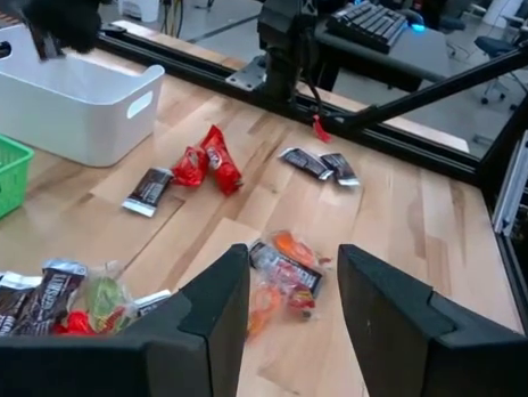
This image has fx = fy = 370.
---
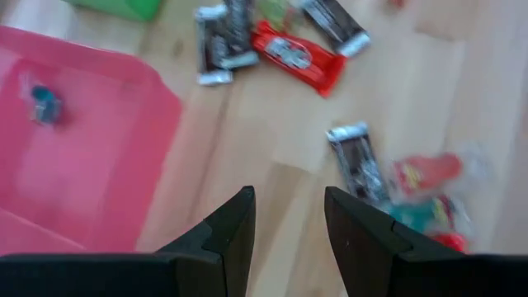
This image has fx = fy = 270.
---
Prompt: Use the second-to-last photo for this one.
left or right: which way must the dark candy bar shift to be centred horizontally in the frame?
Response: Right.

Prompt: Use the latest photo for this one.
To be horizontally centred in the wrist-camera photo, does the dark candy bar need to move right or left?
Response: Left.

